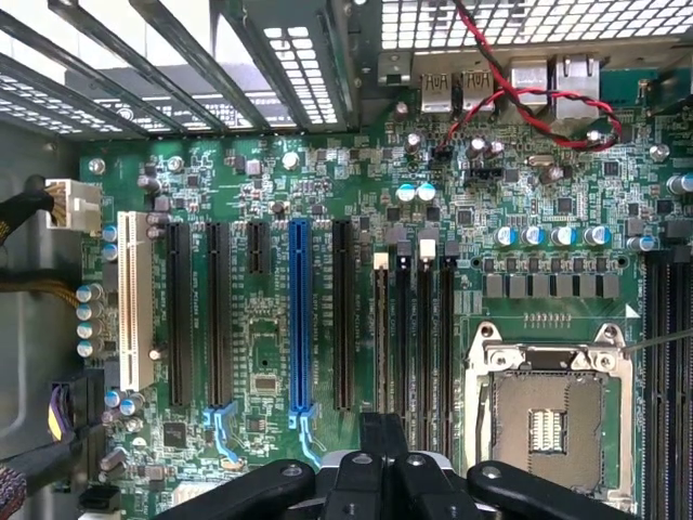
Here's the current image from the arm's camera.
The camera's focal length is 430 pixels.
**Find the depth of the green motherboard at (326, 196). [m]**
Approximately 0.208 m.

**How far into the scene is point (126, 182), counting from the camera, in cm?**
Approximately 21.6 cm.

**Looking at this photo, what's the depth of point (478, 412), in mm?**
Approximately 203 mm.

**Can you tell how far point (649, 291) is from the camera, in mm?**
Approximately 195 mm.

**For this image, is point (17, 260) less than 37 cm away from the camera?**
Yes.

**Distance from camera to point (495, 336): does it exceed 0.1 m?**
Yes.

